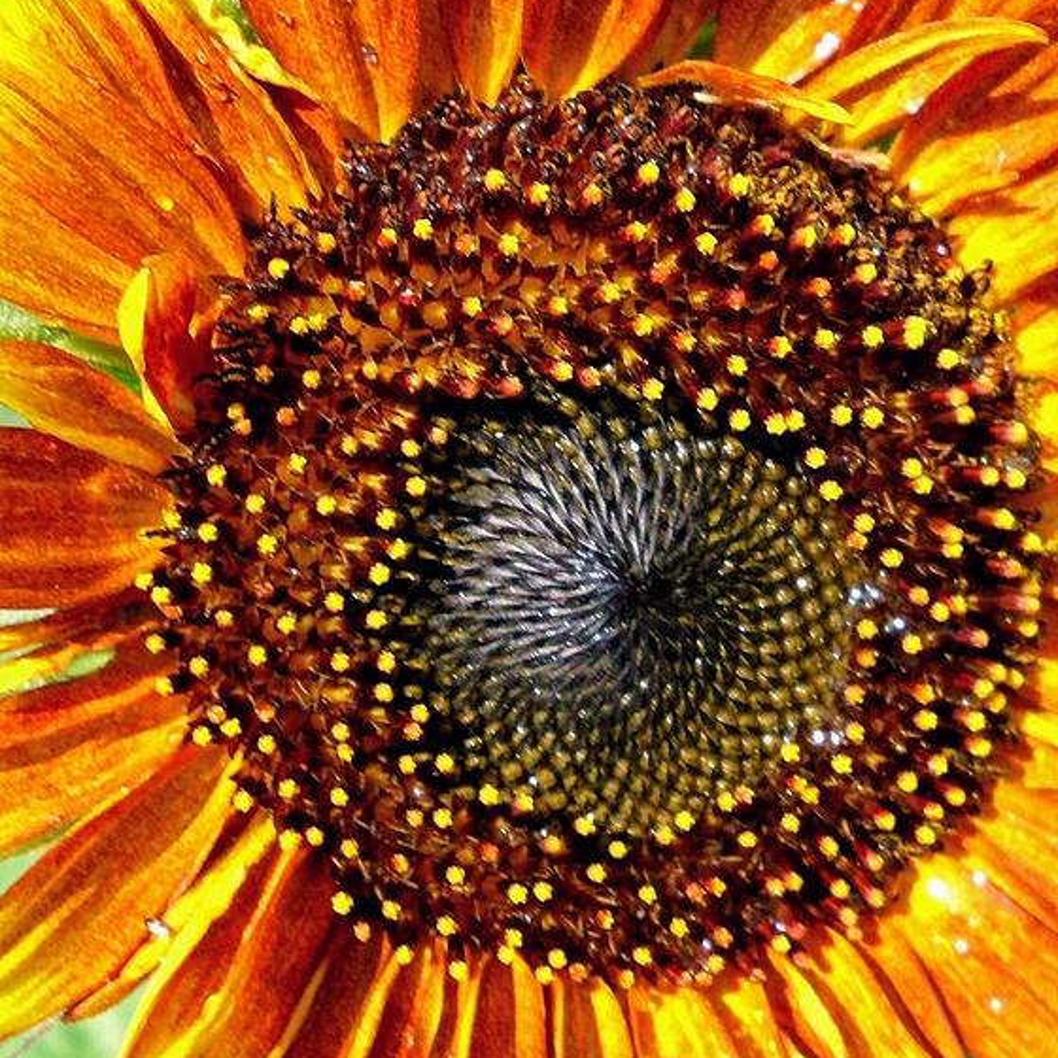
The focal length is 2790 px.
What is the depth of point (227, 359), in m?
0.269
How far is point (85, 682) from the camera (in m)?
0.267
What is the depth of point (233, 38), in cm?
25.1
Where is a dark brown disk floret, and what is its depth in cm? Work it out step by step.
Pixel: (605, 537)
Edge pixels: (560, 106), (650, 968)
Apparent size = sqrt((650 - 560)**2 + (968 - 106)**2) = 867 px
Physical size ~ 8.7 cm
Depth = focal length * physical size / apparent size = 2790 * 8.7 / 867 = 28.0 cm
